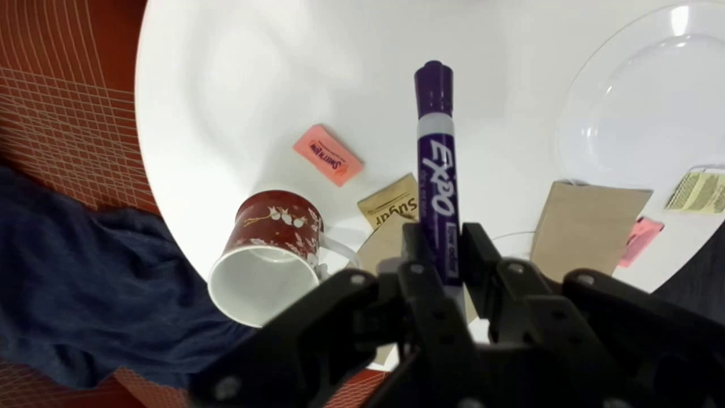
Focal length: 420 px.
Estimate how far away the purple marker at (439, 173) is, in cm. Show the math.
Actual size ≈ 1.6 cm
Opposite edges: (418, 174), (456, 173)
Size in pixels = √((456 - 418)² + (174 - 173)²) = 38 px
Distance = focal length × actual size / size in pixels = 420 × 1.6 / 38 = 17.7 cm
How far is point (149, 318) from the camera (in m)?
0.772
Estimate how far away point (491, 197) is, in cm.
42.1
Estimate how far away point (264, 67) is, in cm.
34.6
